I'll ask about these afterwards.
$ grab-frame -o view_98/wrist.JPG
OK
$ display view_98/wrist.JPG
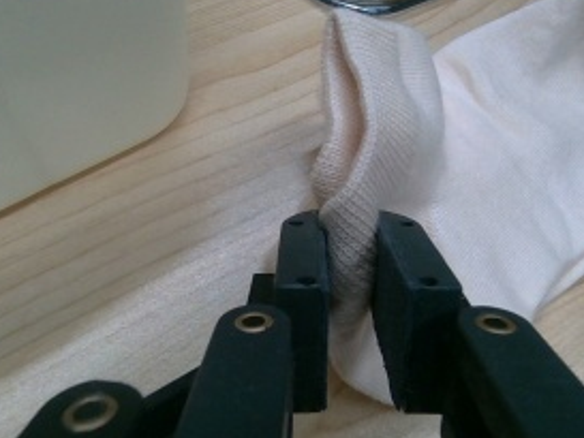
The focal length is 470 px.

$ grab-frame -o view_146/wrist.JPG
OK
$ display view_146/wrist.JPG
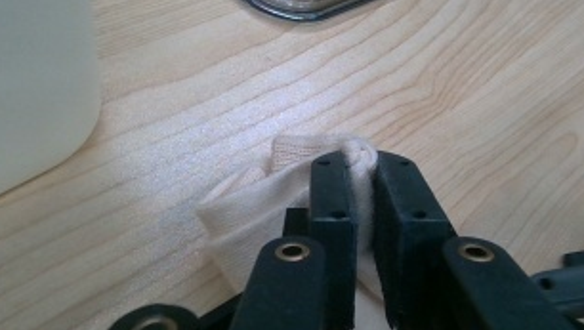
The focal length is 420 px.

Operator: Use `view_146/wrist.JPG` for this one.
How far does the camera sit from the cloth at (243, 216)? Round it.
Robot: about 11 centimeters
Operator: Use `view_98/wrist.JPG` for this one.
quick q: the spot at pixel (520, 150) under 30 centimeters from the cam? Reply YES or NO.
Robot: YES
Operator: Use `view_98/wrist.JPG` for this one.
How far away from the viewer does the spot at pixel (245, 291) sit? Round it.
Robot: about 13 centimeters
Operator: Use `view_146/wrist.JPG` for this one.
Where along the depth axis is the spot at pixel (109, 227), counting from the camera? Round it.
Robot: about 12 centimeters
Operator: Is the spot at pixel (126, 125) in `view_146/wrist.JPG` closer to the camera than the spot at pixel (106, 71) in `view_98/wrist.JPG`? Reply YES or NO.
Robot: NO
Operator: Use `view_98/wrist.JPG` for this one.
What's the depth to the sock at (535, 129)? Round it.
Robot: about 16 centimeters
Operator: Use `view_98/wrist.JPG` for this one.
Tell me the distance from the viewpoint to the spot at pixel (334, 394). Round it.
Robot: about 11 centimeters
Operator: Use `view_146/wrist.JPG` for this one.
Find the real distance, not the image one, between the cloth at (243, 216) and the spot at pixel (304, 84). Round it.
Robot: about 7 centimeters
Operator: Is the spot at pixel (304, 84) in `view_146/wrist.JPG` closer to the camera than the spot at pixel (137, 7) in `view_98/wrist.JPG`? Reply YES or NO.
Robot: NO
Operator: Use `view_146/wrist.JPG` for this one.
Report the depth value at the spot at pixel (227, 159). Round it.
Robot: about 14 centimeters
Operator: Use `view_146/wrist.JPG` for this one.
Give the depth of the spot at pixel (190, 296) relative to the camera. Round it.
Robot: about 12 centimeters
